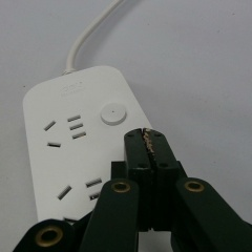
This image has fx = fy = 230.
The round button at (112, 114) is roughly 1.4 cm across.
